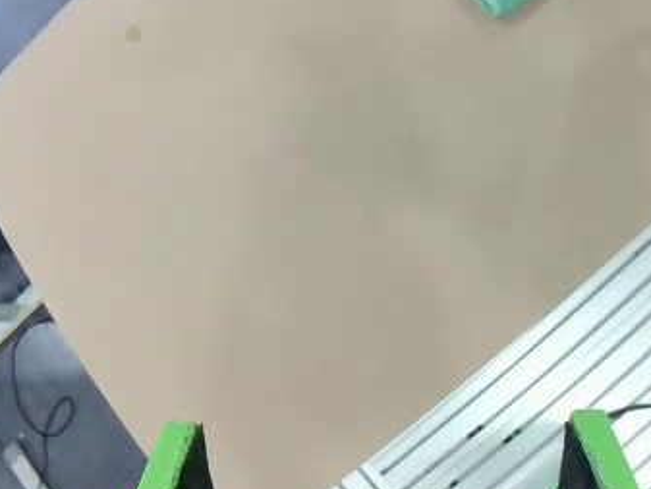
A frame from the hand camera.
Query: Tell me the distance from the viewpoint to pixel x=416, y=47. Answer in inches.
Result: Around 25.5 inches.
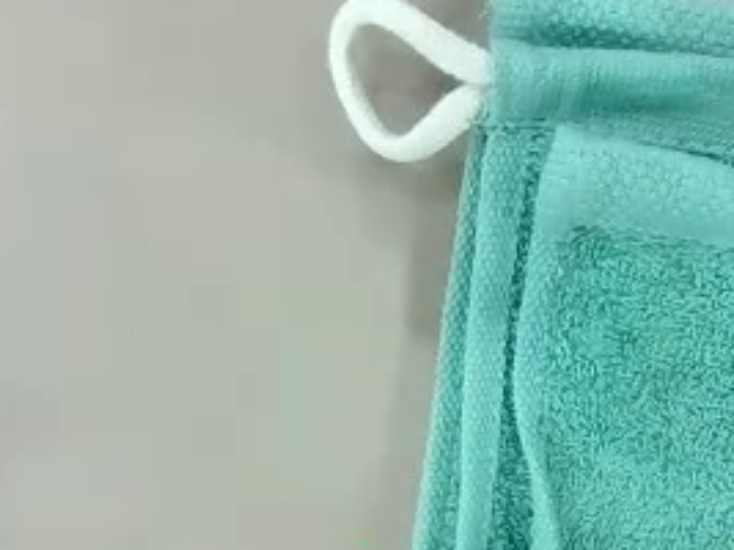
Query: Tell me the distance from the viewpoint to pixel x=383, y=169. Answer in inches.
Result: Around 7.3 inches.
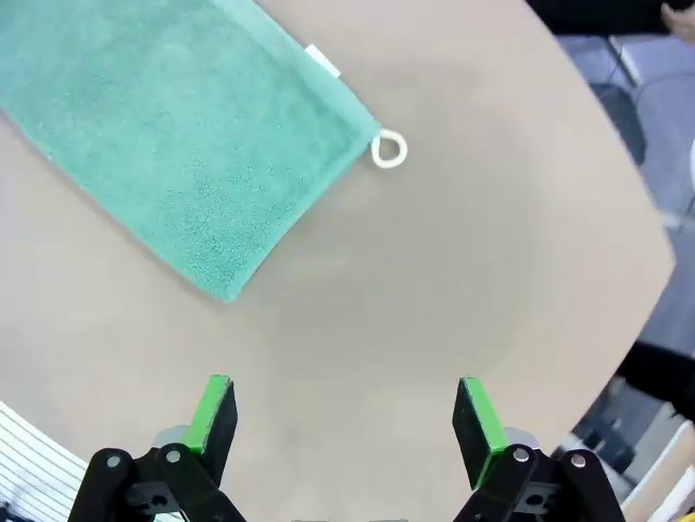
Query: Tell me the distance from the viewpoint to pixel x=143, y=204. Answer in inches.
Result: Around 9.7 inches.
